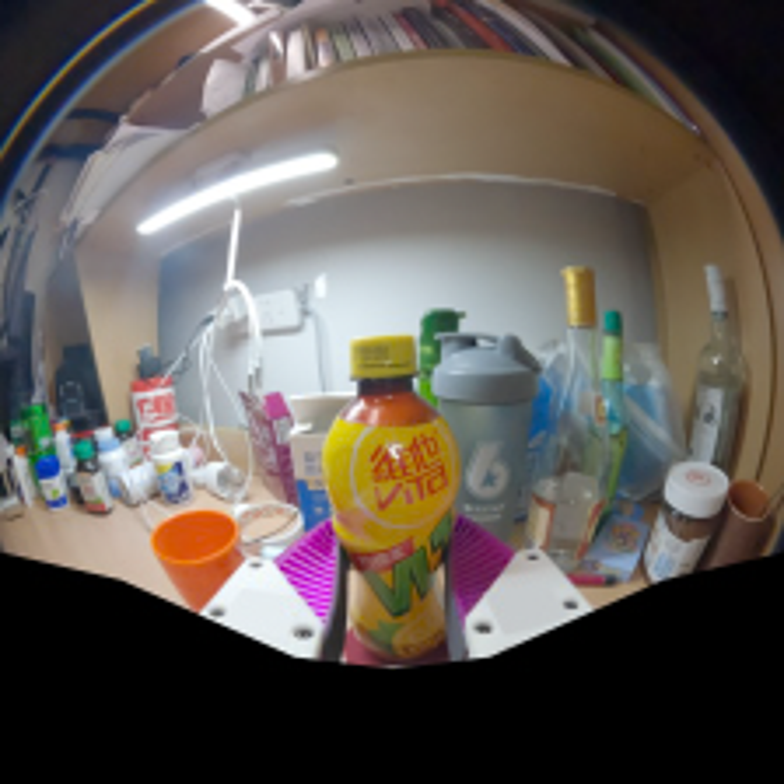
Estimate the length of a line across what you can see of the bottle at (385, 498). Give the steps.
Actual span ≈ 4.4 cm
Edge pixels: (330, 498), (453, 498)
Apparent span = 453 - 330 = 123 px
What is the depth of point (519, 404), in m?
0.22
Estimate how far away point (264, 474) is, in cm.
43.5
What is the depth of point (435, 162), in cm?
32.0
